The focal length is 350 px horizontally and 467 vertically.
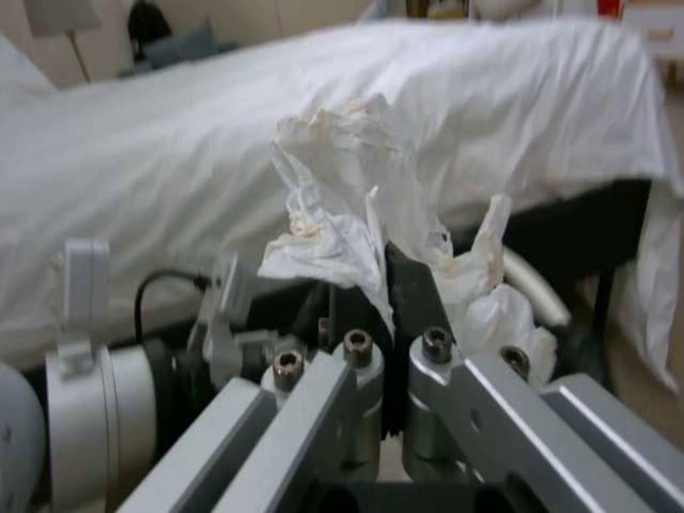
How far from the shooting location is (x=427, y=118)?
0.519m

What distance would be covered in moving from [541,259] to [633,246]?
0.638 ft

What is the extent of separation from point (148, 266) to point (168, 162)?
0.392ft

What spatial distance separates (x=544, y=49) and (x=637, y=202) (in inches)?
11.76

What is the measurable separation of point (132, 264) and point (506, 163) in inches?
22.90

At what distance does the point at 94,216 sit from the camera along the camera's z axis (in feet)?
1.598

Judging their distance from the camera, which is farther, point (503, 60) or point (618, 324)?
point (618, 324)

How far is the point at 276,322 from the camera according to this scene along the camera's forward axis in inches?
23.61

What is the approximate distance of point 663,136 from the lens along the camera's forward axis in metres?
0.553

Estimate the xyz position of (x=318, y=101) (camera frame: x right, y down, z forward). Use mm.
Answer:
(-43, -171, 526)

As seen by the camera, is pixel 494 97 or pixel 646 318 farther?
pixel 646 318

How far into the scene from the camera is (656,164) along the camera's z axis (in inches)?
22.45

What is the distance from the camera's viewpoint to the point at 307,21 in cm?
345.6

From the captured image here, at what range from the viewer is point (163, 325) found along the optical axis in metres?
0.569

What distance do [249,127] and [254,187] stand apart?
0.066 metres

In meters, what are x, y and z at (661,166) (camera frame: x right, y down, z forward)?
(0.521, -0.103, 0.571)

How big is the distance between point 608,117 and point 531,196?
13.9cm

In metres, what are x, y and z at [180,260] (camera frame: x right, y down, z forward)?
(-0.247, 0.011, 0.510)

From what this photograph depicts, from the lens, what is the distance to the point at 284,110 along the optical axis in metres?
0.513

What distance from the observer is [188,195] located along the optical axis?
501 millimetres

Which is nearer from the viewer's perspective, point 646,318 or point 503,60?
point 503,60
